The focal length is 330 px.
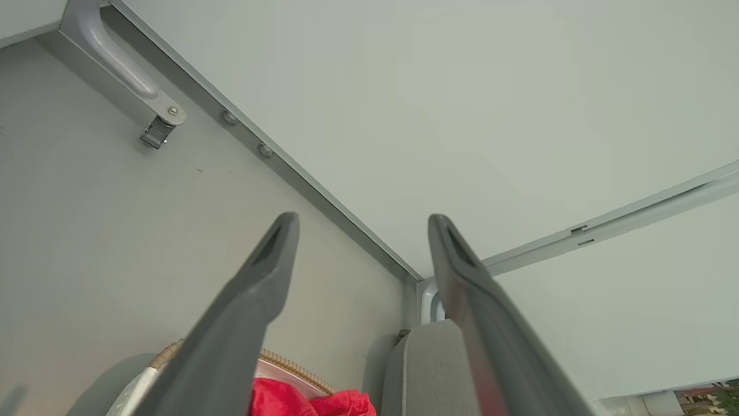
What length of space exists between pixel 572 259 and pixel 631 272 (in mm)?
165

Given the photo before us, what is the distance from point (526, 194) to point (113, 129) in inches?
33.08

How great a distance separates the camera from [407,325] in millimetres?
962

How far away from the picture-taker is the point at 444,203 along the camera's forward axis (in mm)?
787

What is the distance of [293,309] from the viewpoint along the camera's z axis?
667mm

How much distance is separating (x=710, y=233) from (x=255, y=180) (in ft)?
3.519

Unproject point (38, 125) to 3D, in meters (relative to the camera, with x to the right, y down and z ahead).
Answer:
(-0.509, -0.129, 0.461)

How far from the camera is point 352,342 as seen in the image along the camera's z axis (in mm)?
757

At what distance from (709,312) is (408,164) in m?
0.989

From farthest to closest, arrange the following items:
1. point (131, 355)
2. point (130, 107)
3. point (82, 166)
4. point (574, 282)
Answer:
point (574, 282) > point (130, 107) > point (82, 166) > point (131, 355)

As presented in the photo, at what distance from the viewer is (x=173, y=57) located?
65.1 centimetres

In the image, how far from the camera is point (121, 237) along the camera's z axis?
481 mm

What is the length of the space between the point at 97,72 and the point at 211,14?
23.9cm

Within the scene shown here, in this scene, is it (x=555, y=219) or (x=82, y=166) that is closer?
(x=82, y=166)

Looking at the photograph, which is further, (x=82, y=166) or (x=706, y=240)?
(x=706, y=240)

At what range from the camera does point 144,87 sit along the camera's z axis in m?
0.549

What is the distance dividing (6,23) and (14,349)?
41.7 centimetres

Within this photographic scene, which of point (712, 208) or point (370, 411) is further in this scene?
point (712, 208)

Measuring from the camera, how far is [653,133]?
0.626m

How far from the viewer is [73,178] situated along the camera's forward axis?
0.467 m

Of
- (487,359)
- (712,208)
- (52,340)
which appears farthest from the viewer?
(712,208)

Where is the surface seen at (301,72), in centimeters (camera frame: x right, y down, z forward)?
(-13.3, -26.3, 64.1)

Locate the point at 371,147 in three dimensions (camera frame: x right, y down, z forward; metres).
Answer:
(0.004, -0.132, 0.720)
